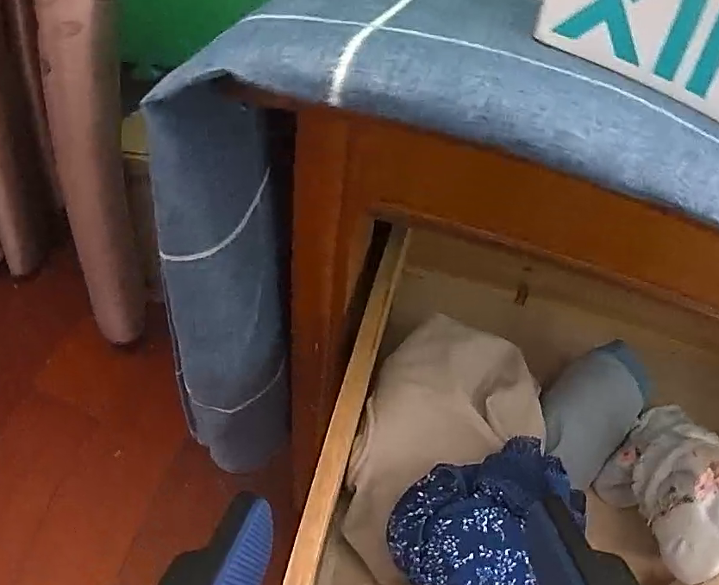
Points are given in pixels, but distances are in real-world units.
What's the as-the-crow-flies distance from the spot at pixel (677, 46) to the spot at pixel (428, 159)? Approximately 11.0 centimeters.
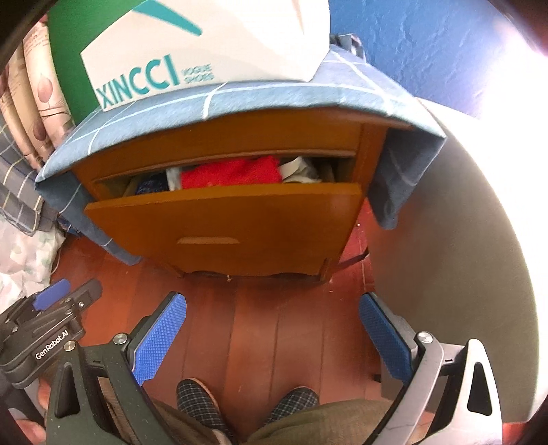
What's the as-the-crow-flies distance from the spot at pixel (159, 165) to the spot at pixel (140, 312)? Approximately 52.6 centimeters.
